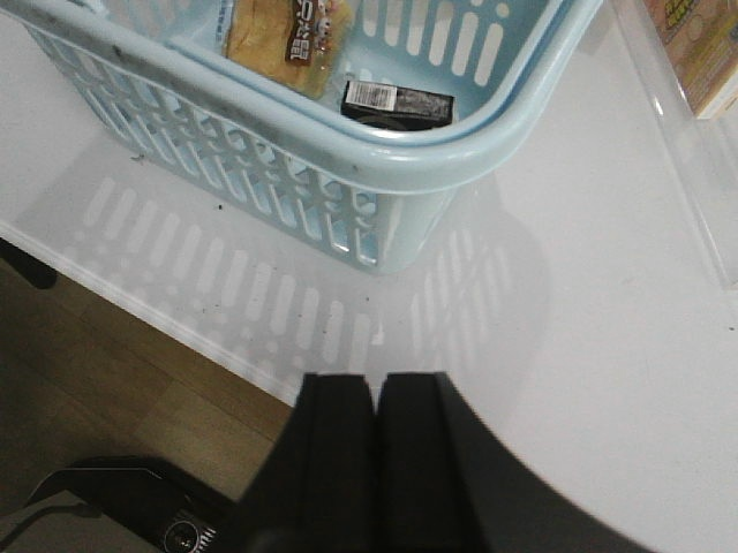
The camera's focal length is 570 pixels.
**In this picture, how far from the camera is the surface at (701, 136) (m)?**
about 0.446 m

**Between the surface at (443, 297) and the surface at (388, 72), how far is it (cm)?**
about 19.2 cm

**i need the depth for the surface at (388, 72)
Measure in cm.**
about 45.3 cm

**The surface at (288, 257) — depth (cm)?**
about 39.2 cm

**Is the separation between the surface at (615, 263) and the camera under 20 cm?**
no

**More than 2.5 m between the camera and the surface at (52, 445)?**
no

